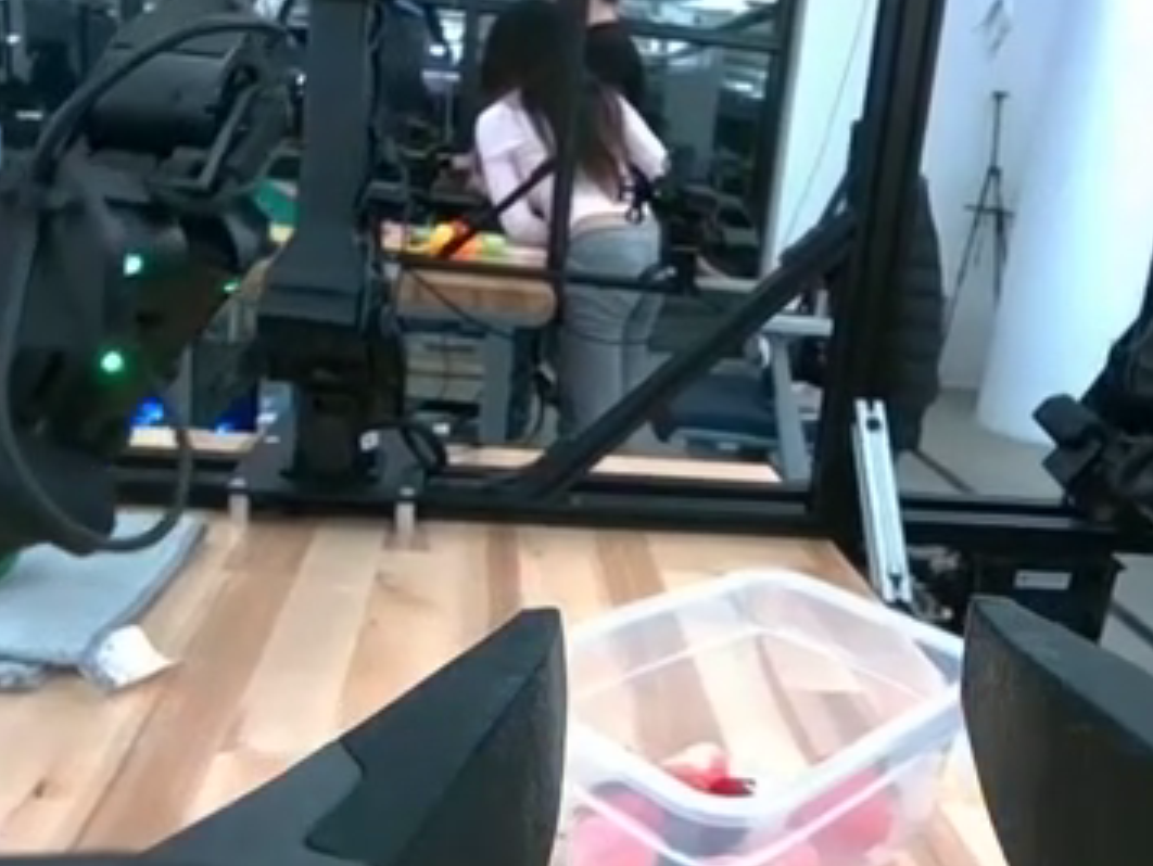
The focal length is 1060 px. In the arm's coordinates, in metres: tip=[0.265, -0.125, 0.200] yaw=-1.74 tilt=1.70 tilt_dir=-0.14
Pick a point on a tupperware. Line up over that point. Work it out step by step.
Tupperware: at (750, 730)
Where the gripper would land: below the picture
Error right in the picture ≈ 0.054 m
Error up in the picture ≈ 0.339 m
Picture right, in the arm's axes = (cos(yaw), sin(yaw)) = (cos(-1.74), sin(-1.74)) = (-0.168, -0.986)
Picture up, in the arm's axes = (-sin(yaw), cos(yaw)) = (0.986, -0.168)
Move = error right × picture right + error up × picture up = 0.054 × (-0.168, -0.986) + 0.339 × (0.986, -0.168) = (0.325, -0.110) m
Goal = tip + move = (0.265, -0.125) + (0.325, -0.110) = (0.590, -0.235) m
Distance to move = √(0.325² + (-0.110)²) = 0.343 m
Already lined up (within 0.02 m)? 0.343 ≥ 0.02, so no
